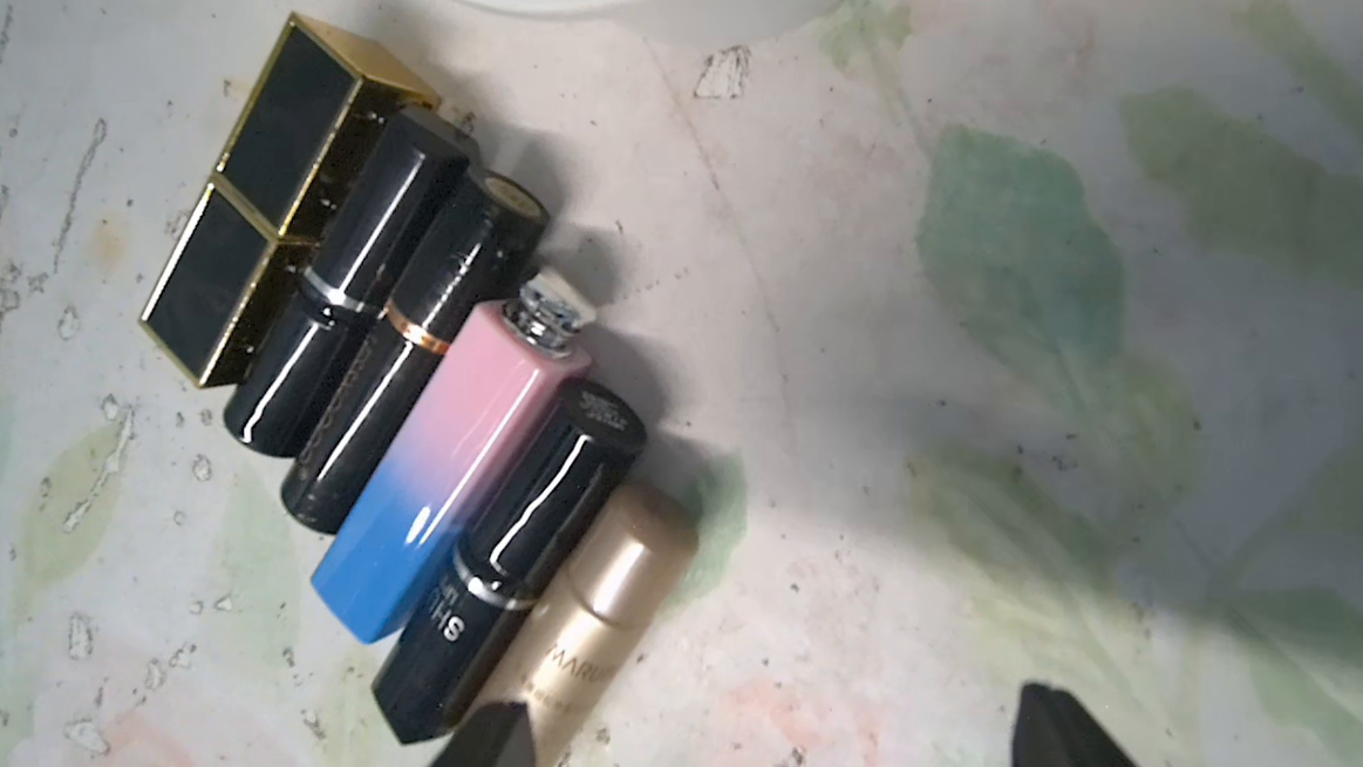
[request] Wider than 0.04 m? I mean the lipstick at 527,528.
[reply] no
[request] Okay, and how long is the lipstick at 527,528? Use metres.
[reply] 0.08 m
